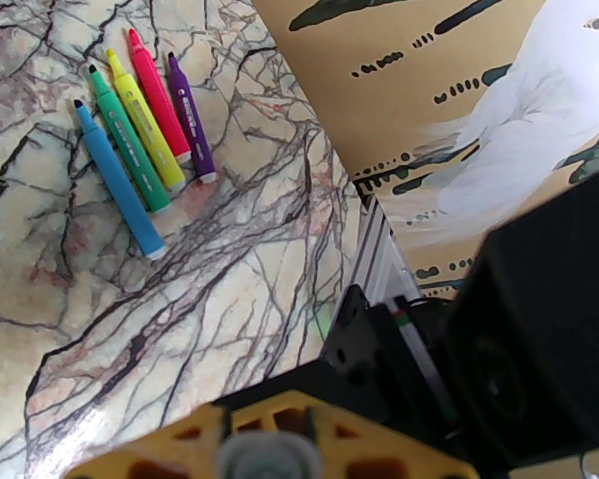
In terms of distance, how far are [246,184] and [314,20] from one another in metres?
0.32

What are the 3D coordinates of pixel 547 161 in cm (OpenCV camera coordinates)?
(38.7, -11.0, 66.5)

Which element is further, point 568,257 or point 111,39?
point 111,39

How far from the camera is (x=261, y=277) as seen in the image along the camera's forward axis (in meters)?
0.44

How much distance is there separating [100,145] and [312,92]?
45.8 centimetres

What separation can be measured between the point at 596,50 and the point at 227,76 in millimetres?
522

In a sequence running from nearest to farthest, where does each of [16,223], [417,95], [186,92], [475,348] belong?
1. [475,348]
2. [16,223]
3. [186,92]
4. [417,95]

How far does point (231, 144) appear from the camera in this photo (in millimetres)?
457

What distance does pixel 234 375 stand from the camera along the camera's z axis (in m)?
0.37

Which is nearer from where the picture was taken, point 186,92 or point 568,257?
point 568,257

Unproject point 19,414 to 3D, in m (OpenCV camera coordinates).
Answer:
(-0.146, 0.098, 0.212)

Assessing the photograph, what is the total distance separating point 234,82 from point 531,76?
1.395ft

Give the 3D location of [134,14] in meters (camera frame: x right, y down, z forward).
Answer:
(-0.145, -0.197, 0.376)

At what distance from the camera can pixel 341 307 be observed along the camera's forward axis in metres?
0.56

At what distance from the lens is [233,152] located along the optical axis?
0.46 m

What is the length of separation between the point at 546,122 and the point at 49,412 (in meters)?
0.70

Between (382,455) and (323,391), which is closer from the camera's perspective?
(382,455)

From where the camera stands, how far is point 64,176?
28.0cm

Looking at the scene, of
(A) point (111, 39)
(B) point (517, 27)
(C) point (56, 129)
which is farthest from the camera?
(B) point (517, 27)

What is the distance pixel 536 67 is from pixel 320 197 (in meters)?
0.37

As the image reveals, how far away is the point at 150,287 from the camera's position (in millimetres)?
324

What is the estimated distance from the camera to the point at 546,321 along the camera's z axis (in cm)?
6.5

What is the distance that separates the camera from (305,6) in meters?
0.63
